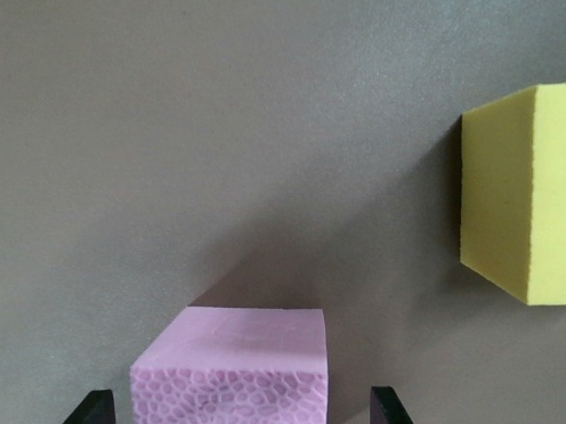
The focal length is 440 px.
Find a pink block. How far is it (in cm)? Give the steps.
Location: (229, 385)
Endpoints: (134, 408), (325, 408)
Span in the image = 325 - 134 = 191 px
Actual span ~ 5.7 cm
Distance = focal length * actual span / span in the image = 440 * 5.7 / 191 = 13.1 cm
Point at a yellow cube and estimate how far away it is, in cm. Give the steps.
Location: (547, 149)
Endpoints: (547, 84), (547, 303)
Span in the image = 303 - 84 = 219 px
Actual span ~ 5.9 cm
Distance = focal length * actual span / span in the image = 440 * 5.9 / 219 = 11.9 cm
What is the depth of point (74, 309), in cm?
19.7
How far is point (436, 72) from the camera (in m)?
0.170
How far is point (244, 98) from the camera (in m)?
0.178
